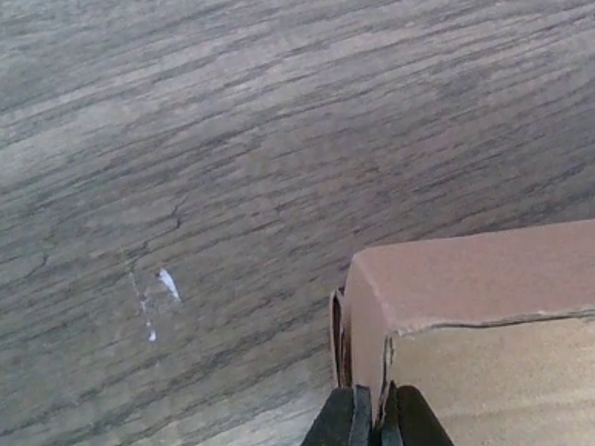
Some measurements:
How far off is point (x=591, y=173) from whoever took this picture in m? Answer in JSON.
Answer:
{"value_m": 0.210}
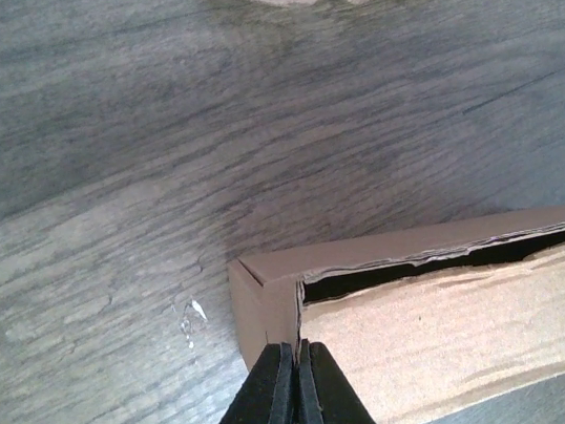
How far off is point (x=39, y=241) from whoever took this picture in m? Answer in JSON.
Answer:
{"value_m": 0.191}
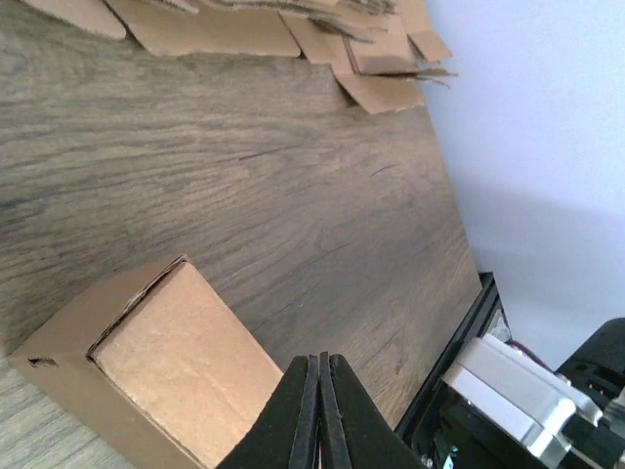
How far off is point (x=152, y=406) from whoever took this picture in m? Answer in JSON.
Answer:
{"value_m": 0.130}
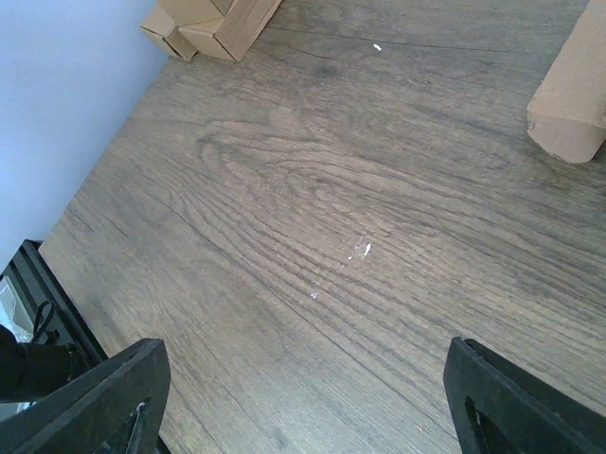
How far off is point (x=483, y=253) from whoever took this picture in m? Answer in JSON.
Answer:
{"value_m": 0.279}
